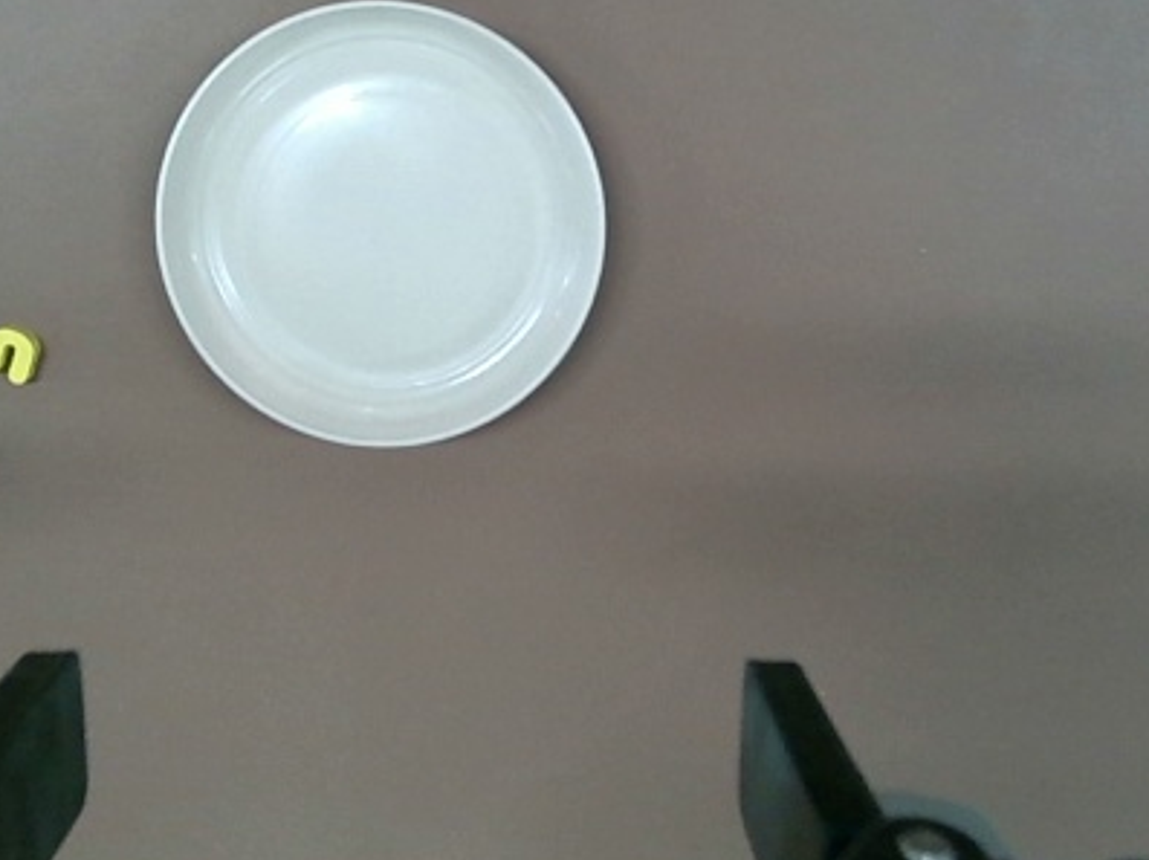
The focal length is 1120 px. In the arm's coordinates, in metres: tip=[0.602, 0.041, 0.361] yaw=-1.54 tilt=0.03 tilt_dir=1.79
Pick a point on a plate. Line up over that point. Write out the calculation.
Plate: at (383, 198)
Spot straight below the gripper: (489, 312)
Offset right in the image ≈ -0.047 m
Offset up in the image ≈ 0.052 m
Image right, in the arm's axes = (cos(yaw), sin(yaw)) = (cos(-1.54), sin(-1.54)) = (0.031, -1.000)
Image up, in the arm's axes = (-sin(yaw), cos(yaw)) = (1.000, 0.031)
Move = offset right · image right + offset up · image up = -0.047 · (0.031, -1.000) + 0.052 · (1.000, 0.031) = (0.051, 0.049) m
New position = tip + move = (0.602, 0.041) + (0.051, 0.049) = (0.653, 0.090) m
Distance to move = √(0.051² + 0.049²) = 0.071 m
Lined up before moving (within 0.02 m)? 0.071 ≥ 0.02, so no
